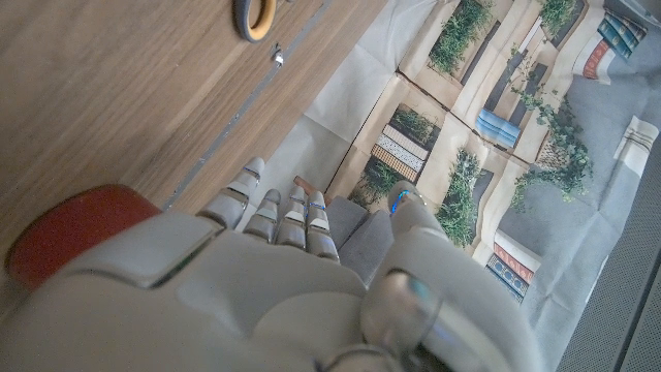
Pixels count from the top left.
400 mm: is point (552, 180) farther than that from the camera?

yes

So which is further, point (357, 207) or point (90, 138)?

Looks like point (357, 207).

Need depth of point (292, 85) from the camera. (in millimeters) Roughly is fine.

Its depth is about 395 mm.

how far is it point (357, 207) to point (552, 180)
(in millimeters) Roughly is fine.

About 542 mm.

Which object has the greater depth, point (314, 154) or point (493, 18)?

My answer is point (493, 18).

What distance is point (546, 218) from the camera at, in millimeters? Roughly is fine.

The depth is 608 mm.

